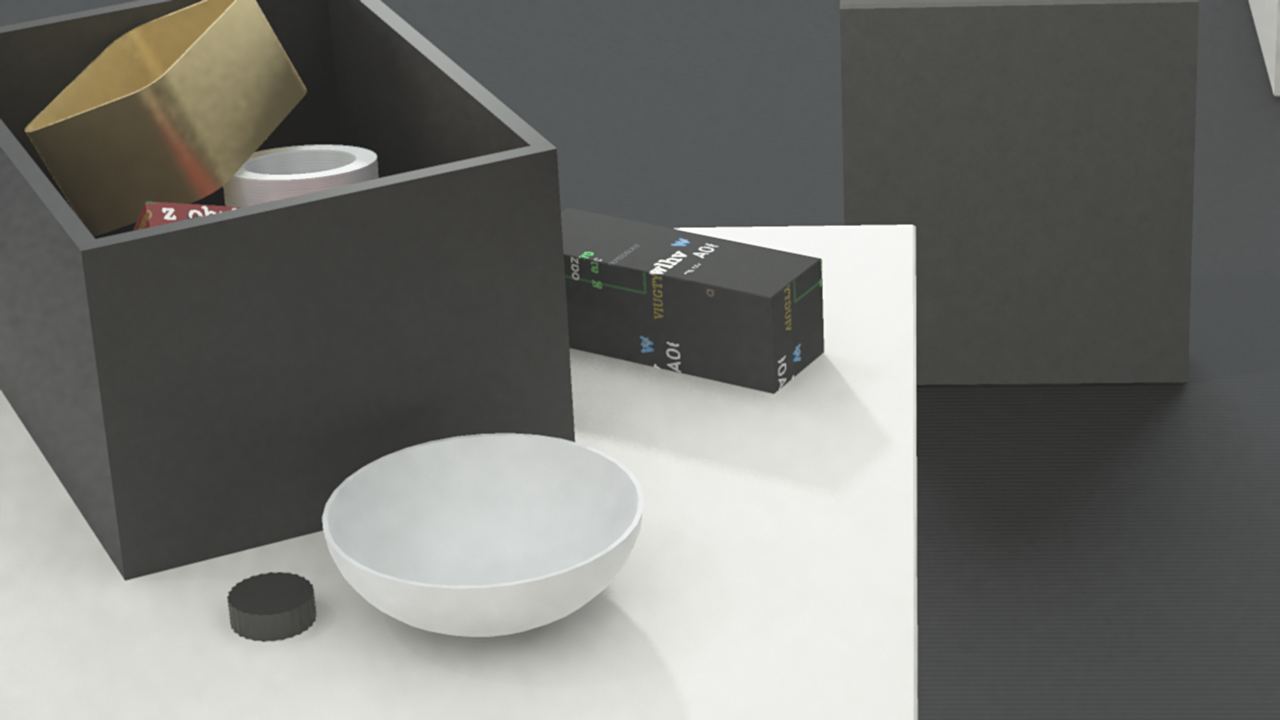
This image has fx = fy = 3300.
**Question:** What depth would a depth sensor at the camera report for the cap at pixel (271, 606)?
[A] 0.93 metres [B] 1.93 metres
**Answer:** B

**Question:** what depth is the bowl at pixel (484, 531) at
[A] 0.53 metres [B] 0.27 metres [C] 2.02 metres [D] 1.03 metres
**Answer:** C

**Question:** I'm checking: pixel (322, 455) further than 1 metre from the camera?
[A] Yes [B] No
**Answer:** A

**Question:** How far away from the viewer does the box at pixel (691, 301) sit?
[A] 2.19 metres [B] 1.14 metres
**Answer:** A

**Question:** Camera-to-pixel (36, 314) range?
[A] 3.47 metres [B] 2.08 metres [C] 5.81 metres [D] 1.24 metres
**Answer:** B

